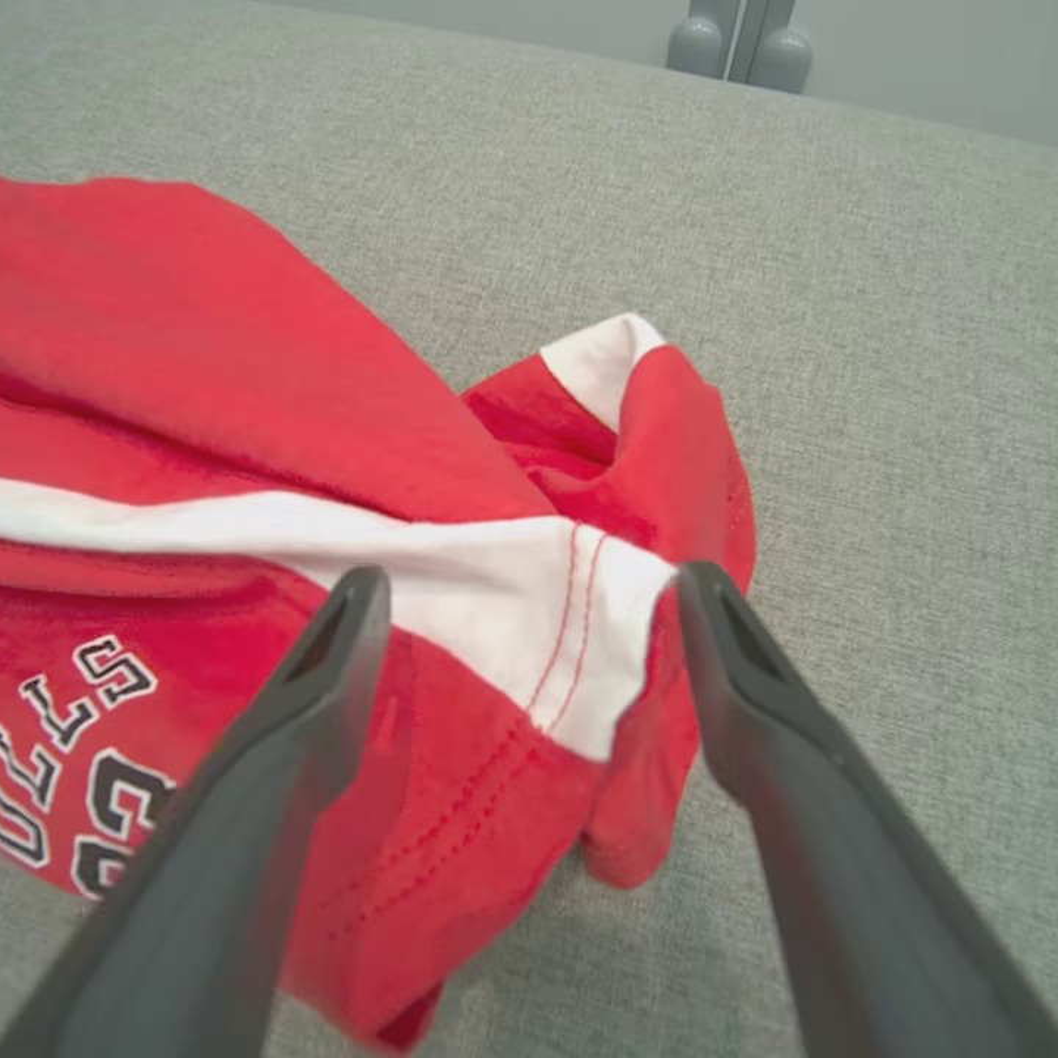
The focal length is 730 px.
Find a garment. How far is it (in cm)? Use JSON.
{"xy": [25, 443], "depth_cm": 13.9}
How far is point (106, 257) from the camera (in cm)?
15.8
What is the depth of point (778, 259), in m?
0.246
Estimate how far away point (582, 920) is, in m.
0.160
